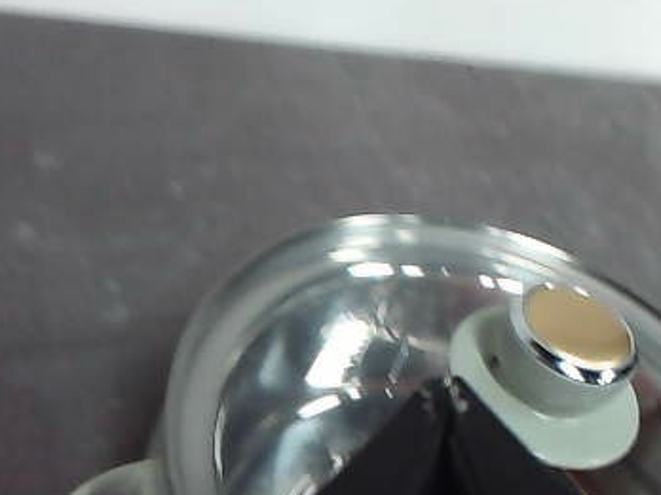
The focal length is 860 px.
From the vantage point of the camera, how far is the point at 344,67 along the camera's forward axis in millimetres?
798

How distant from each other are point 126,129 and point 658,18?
2.021ft

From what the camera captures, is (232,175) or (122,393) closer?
(122,393)

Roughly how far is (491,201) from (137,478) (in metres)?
0.46

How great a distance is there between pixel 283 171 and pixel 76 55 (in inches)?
7.34

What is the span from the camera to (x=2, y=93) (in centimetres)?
62.3

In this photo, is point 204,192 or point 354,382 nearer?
point 354,382

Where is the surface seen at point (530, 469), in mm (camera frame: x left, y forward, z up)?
(-23, 97, -25)

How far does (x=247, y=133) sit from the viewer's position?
2.181ft

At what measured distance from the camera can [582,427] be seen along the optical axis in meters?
0.26

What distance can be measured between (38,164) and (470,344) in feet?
1.23

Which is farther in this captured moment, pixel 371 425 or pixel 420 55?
pixel 420 55

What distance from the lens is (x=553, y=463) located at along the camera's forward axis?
252 mm

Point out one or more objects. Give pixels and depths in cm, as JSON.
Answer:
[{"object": "lid", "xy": [392, 384], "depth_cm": 36.4}]

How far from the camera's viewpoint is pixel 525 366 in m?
0.26

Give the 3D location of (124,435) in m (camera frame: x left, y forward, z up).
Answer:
(0.097, 0.433, -0.090)

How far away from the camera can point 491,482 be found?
0.308ft

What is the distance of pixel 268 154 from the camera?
65.1cm
